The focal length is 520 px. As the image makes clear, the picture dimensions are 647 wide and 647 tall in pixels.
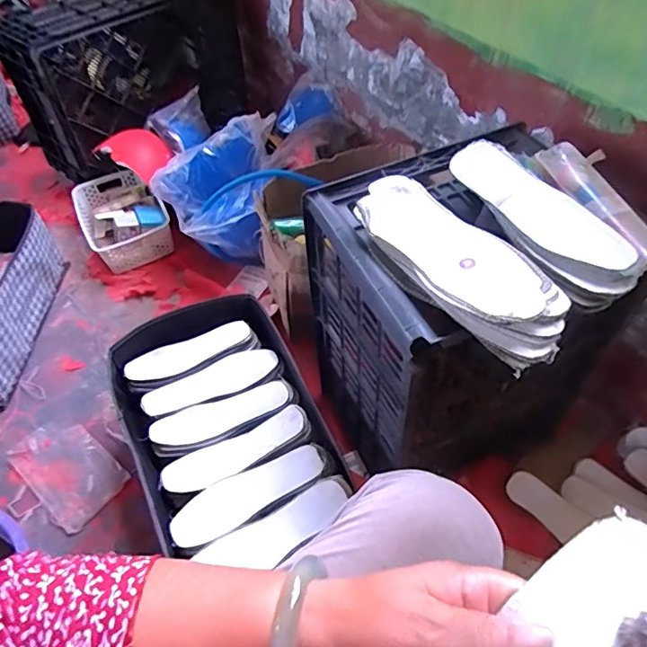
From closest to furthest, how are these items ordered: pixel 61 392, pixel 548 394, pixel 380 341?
1. pixel 380 341
2. pixel 548 394
3. pixel 61 392

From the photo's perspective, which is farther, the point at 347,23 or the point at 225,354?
the point at 347,23

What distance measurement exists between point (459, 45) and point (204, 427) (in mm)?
763

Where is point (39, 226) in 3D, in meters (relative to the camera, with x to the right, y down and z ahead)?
(-0.627, -0.214, 1.139)

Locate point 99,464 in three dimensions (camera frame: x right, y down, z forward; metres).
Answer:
(-0.407, 0.255, 0.934)

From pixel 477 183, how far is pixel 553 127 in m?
0.302

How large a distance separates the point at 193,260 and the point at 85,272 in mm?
291

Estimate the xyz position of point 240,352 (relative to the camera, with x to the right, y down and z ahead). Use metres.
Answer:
(-0.147, 0.052, 0.910)

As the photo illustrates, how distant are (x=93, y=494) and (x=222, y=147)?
690mm

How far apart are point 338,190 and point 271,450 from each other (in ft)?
1.275

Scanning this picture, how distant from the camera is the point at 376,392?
27.57 inches

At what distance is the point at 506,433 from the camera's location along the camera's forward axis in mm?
839

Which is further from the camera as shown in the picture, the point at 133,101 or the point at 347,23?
the point at 133,101

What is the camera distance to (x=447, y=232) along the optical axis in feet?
1.766

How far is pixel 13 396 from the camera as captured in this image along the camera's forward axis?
1027 millimetres

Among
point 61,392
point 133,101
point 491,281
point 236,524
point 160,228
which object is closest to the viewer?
point 491,281

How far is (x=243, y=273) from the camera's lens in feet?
3.990

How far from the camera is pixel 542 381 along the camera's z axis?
718mm

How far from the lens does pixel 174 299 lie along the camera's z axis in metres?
1.205

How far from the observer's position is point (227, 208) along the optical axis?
1081 millimetres

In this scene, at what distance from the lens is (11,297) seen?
3.384ft

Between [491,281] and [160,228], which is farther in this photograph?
[160,228]

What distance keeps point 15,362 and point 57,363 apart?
0.076m
